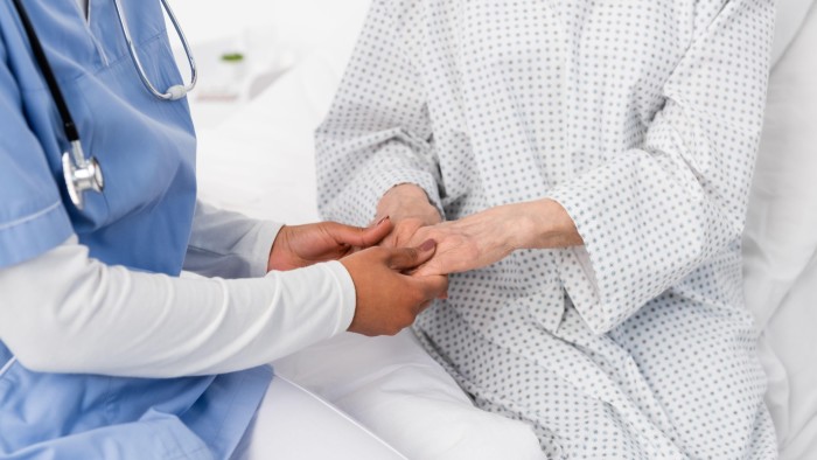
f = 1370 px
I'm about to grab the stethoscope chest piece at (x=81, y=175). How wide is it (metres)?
~0.040 m.
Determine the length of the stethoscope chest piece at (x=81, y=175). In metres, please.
~0.072 m.
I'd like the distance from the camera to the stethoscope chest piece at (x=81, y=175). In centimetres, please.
~154.2 cm.
